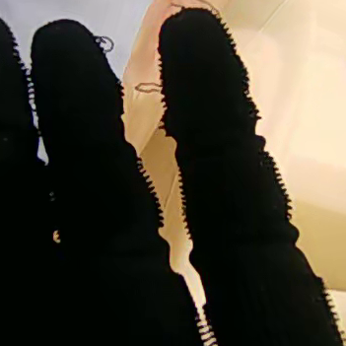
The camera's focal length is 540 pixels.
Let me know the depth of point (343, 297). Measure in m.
0.457 m

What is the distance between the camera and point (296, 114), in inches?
22.6 in

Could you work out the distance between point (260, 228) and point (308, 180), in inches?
17.2 in

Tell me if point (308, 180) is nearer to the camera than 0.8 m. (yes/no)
yes

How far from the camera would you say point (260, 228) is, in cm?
10.3 cm

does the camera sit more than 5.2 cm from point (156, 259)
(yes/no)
yes

